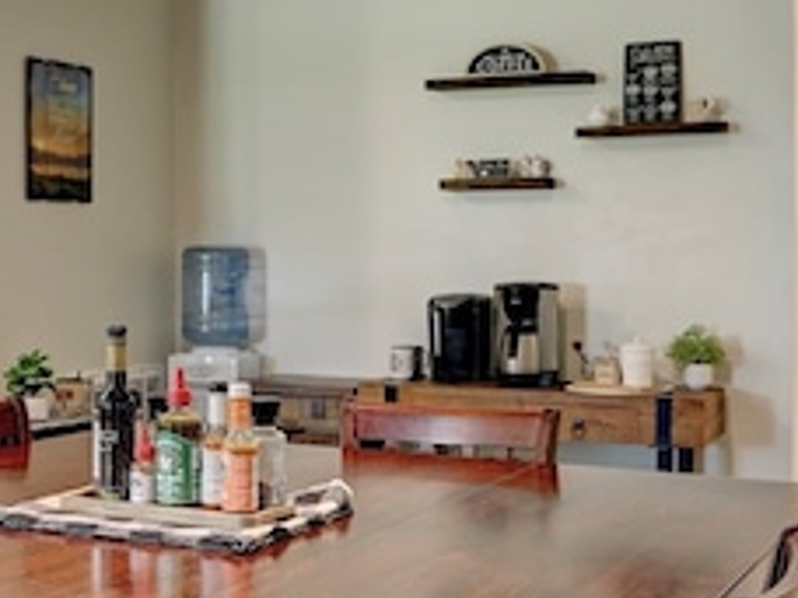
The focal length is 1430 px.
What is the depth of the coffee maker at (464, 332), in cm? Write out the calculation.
Edges: (459, 293), (459, 383)
Actual span ≈ 30.7 cm
Span in pixels = 383 − 293 = 90 px
Distance from the camera = focal length × actual span ÷ span in pixels = 1430 × 30.7 ÷ 90 = 487.8 cm
